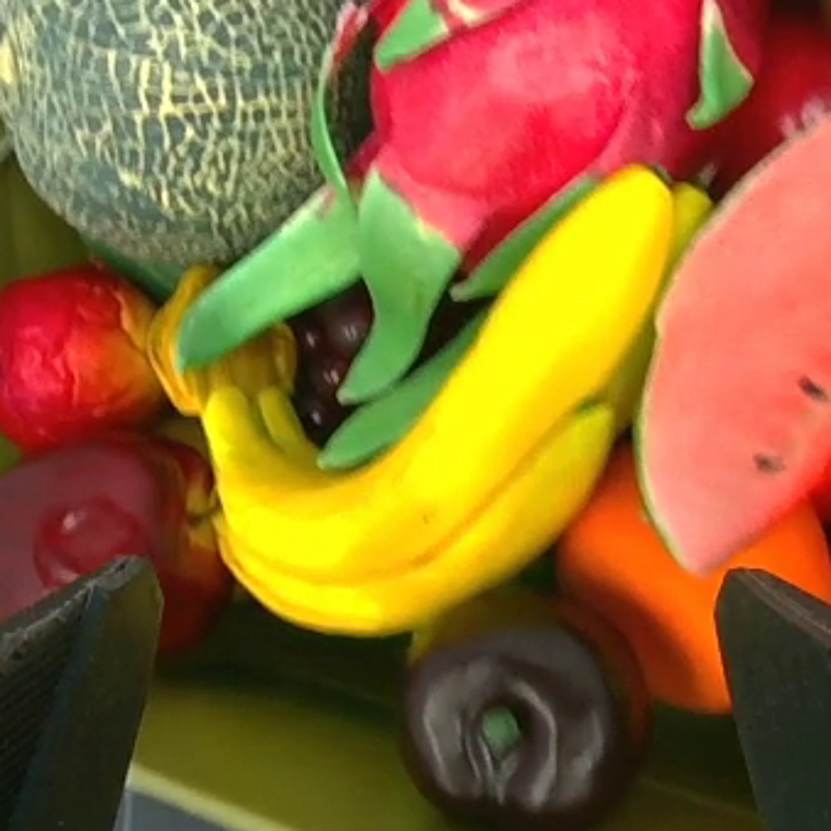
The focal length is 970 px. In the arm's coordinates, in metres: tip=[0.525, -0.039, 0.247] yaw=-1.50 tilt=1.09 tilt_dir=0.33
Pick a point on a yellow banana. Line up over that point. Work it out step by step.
Yellow banana: at (493, 542)
Going straight down, the gripper lands at: (620, 591)
Offset right in the picture ≈ -0.024 m
Offset up in the picture ≈ 0.012 m
Picture right, in the arm's axes = (cos(yaw), sin(yaw)) = (cos(-1.50), sin(-1.50)) = (0.071, -0.997)
Picture up, in the arm's axes = (-sin(yaw), cos(yaw)) = (0.997, 0.071)
Move = offset right × picture right + offset up × picture up = -0.024 × (0.071, -0.997) + 0.012 × (0.997, 0.071) = (0.010, 0.025) m
New position = tip + move = (0.525, -0.039) + (0.010, 0.025) = (0.535, -0.014) m
Length of the move = √(0.010² + 0.025²) = 0.027 m
Already lined up (within 0.02 m)? 0.027 ≥ 0.02, so no
